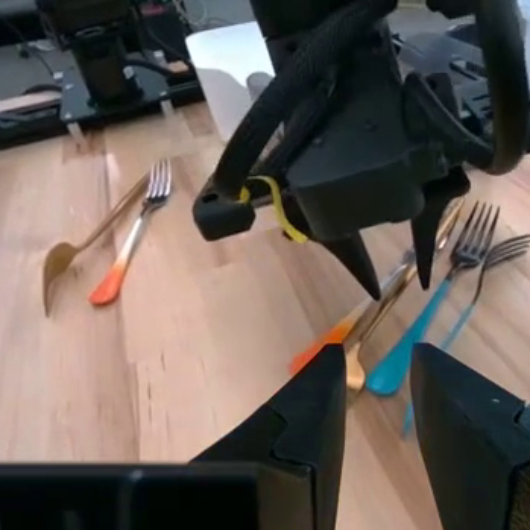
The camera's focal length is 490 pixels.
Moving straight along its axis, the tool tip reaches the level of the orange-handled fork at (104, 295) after 0.225 m.
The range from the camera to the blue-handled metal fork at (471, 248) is 0.350 m.
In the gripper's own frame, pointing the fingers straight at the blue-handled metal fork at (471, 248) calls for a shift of 0.084 m right and 0.048 m down.
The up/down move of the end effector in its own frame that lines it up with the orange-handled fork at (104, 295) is 0.079 m down.
